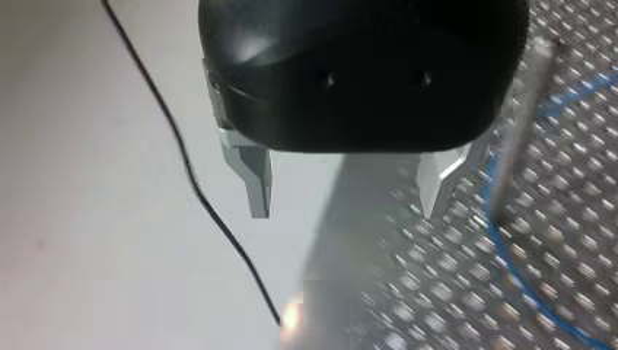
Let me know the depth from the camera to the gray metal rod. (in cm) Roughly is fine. It's 18 cm away.
